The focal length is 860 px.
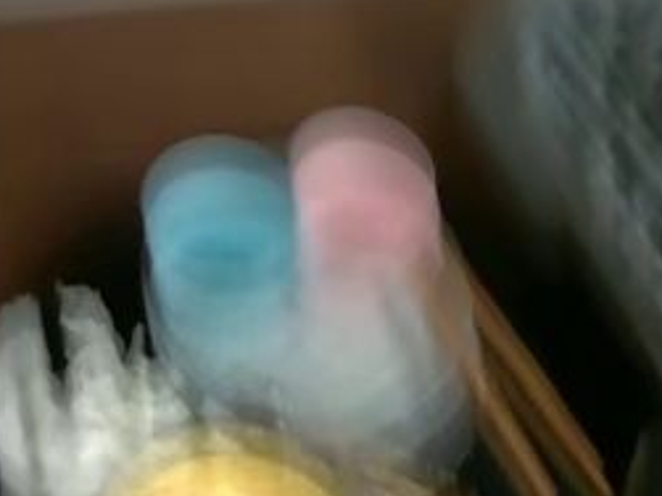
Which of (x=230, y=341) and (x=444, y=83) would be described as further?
(x=444, y=83)

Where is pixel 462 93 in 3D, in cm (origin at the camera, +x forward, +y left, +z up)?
(65.5, -9.7, 11.7)

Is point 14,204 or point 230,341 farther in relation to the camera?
point 14,204

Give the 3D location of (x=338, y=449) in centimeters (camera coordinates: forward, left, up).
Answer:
(46.0, -0.2, -10.4)

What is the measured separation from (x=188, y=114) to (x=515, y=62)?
0.225 m

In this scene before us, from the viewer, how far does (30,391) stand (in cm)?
43.0

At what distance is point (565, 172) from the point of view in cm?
55.4

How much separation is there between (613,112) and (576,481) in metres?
0.268

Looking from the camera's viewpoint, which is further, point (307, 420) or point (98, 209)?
point (98, 209)

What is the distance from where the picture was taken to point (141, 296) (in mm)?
487

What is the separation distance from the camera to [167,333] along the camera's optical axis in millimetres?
457

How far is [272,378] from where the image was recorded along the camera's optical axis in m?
0.476

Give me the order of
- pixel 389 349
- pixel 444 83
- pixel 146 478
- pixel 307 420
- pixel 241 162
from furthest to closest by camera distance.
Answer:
pixel 444 83 → pixel 241 162 → pixel 389 349 → pixel 307 420 → pixel 146 478

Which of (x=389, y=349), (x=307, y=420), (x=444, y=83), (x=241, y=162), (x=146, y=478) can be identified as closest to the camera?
(x=146, y=478)

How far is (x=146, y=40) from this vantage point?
24.53 inches

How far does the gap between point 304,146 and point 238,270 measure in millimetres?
161

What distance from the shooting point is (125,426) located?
43.6 centimetres

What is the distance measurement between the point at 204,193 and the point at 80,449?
141 millimetres

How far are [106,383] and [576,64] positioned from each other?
38.0cm

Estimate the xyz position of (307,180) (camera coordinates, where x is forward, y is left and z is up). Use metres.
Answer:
(0.454, 0.014, 0.036)

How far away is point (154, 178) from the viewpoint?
21.61 inches

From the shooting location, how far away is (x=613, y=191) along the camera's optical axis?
523 millimetres

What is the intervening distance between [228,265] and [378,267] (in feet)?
0.263
